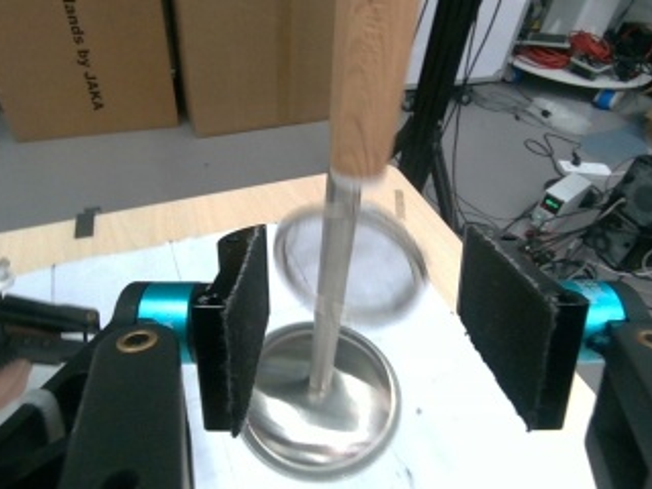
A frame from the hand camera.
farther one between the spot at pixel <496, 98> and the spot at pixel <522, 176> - the spot at pixel <496, 98>
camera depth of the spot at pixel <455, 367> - 1.4 feet
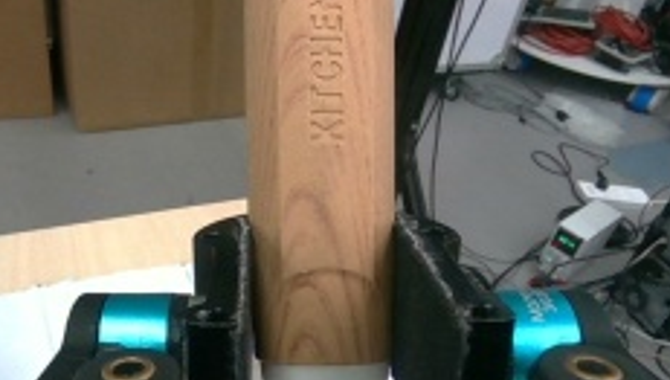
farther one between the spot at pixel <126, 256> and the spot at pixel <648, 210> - the spot at pixel <648, 210>
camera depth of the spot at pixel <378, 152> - 0.3 feet
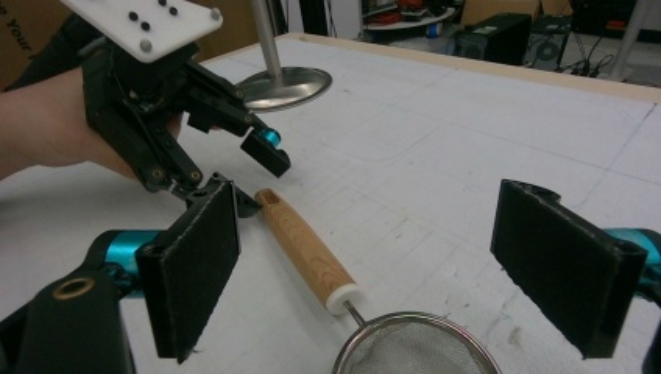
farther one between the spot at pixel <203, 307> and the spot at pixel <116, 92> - the spot at pixel <116, 92>
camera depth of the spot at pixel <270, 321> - 0.6 feet
